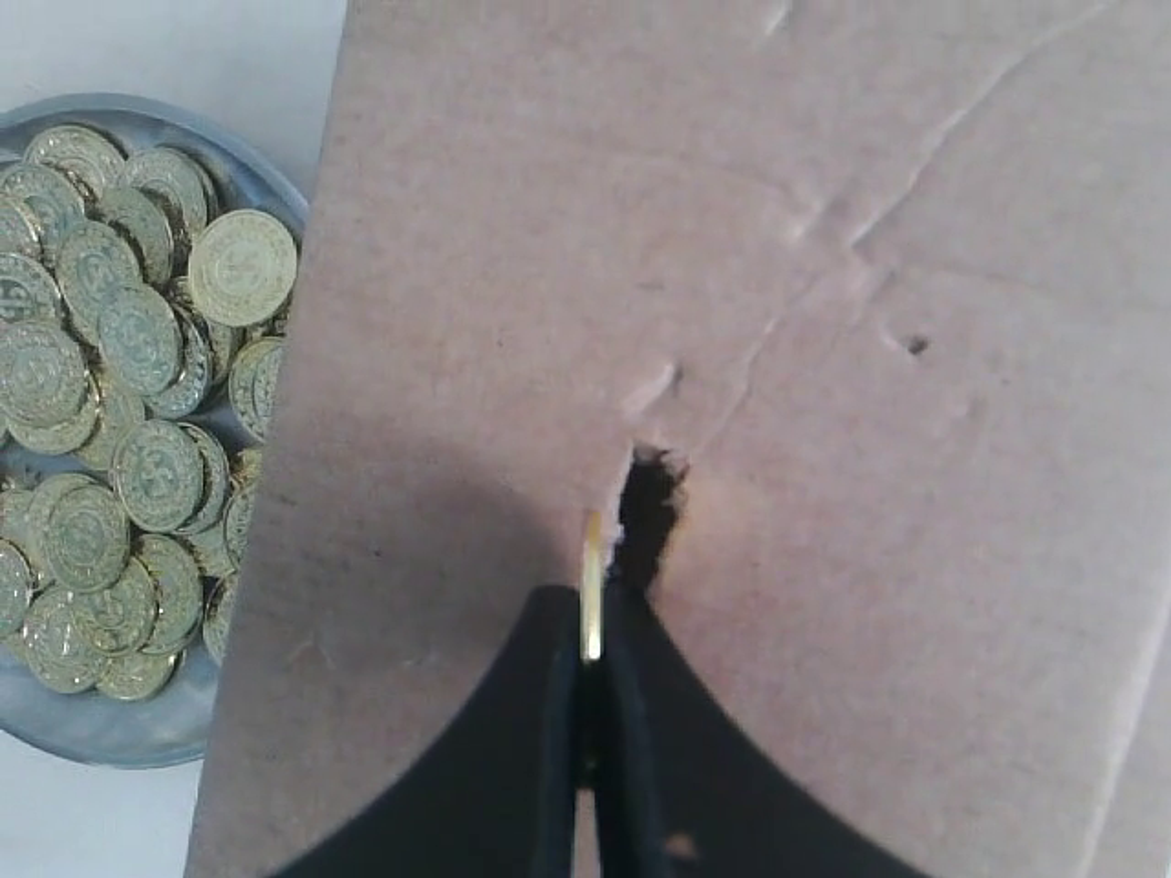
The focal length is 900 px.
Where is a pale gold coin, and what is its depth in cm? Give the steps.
Position in the image: (242, 269)
Edge pixels: (243, 211), (243, 326)
Size in pixels = 326 - 211 = 115 px
Physical size ~ 3.4 cm
Depth = focal length * physical size / size in pixels = 900 * 3.4 / 115 = 26.6 cm
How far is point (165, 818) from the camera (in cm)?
29.2
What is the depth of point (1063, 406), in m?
0.116
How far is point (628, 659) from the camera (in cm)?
9.5
